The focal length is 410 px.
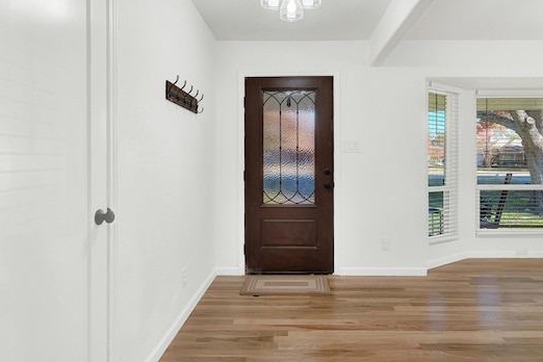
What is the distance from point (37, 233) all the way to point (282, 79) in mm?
3253

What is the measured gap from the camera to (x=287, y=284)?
12.8ft

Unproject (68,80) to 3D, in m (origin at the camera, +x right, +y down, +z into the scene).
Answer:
(-0.72, -0.36, 1.46)

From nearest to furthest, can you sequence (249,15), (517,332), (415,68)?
(517,332) < (249,15) < (415,68)

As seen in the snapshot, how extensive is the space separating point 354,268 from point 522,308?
1488 mm

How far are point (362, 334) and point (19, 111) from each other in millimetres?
2421

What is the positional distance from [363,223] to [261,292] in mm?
1297

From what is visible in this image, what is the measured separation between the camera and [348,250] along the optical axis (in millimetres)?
4265

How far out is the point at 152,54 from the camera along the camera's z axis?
2310 millimetres

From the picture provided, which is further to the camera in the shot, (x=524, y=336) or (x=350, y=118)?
(x=350, y=118)

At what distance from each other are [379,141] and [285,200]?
3.68 feet

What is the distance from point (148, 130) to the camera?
227cm

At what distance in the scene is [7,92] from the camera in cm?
114

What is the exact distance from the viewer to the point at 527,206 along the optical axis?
5.02 meters

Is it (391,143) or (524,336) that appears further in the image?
(391,143)

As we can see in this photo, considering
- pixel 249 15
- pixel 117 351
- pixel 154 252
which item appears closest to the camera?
pixel 117 351

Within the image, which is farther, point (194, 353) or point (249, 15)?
point (249, 15)

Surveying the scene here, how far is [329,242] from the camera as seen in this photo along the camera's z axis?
14.0ft

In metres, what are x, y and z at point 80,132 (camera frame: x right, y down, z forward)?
(-0.72, -0.18, 1.56)

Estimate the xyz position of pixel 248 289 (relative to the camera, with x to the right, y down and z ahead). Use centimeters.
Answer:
(-21, 98, 375)

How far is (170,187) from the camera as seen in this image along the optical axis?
2.67 m

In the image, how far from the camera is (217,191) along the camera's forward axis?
4.27 meters

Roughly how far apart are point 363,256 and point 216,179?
170 centimetres
